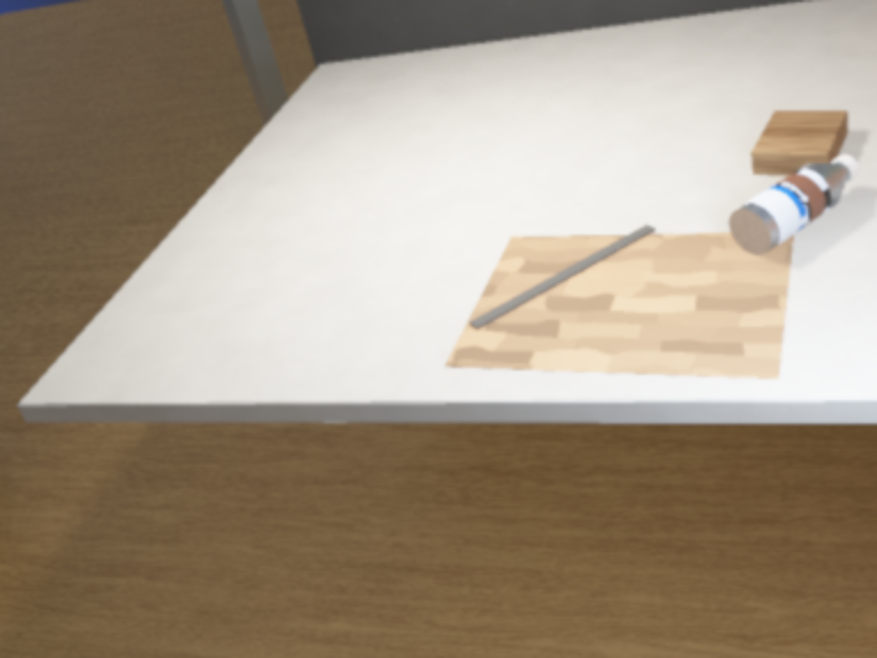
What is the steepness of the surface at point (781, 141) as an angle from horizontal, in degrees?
1 degree
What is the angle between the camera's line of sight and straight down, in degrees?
57 degrees
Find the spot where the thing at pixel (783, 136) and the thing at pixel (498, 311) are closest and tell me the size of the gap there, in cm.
16.3 cm
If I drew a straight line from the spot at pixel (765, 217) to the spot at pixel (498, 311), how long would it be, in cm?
30.2 cm
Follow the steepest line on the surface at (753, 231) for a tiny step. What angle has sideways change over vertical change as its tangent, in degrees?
1 degree
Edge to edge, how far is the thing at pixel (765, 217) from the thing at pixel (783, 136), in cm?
2.2 cm
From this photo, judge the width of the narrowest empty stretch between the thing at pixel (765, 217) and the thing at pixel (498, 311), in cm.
10.0 cm
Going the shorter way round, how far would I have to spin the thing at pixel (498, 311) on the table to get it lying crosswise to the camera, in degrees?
32 degrees
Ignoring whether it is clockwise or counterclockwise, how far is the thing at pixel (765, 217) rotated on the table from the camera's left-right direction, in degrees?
36 degrees
